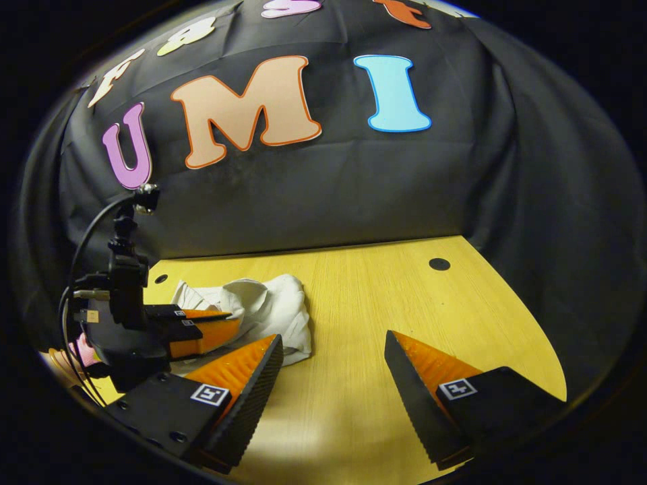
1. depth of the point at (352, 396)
0.228 m
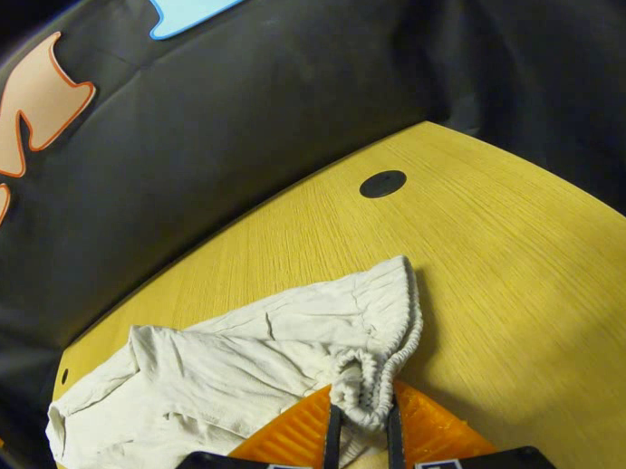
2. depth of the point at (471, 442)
0.062 m
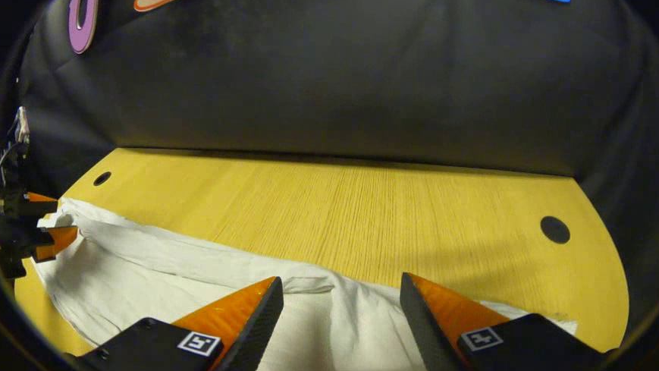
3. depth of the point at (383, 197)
0.296 m
